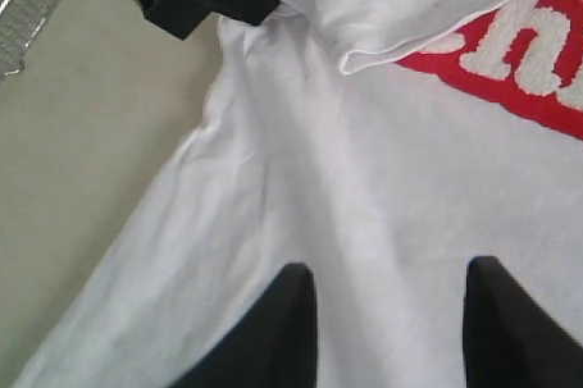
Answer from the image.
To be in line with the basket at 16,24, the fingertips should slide 244 mm left.
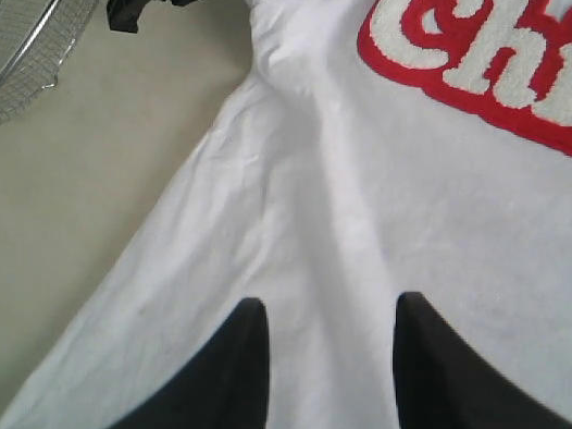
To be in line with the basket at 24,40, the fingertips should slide 227 mm left.
